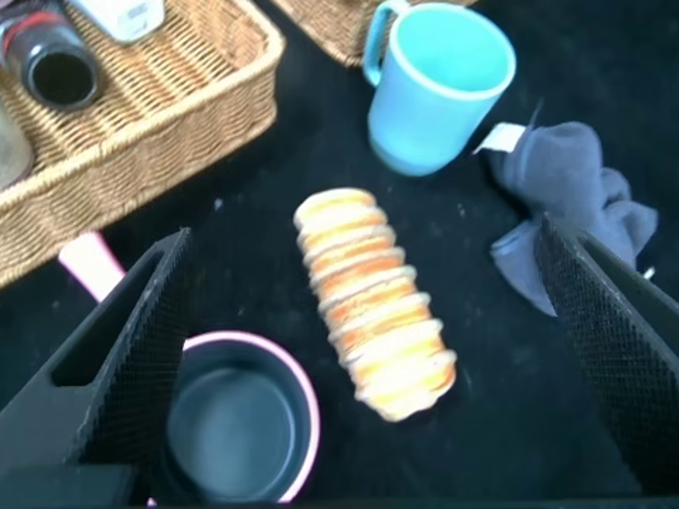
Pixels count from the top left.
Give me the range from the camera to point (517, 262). Around 12.7 in.
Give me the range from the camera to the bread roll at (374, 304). Around 10.3 in.
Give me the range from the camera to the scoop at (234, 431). Around 9.9 in.
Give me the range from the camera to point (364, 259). Around 10.7 in.
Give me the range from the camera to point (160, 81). Around 13.5 in.
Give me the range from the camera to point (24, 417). Around 2.7 in.
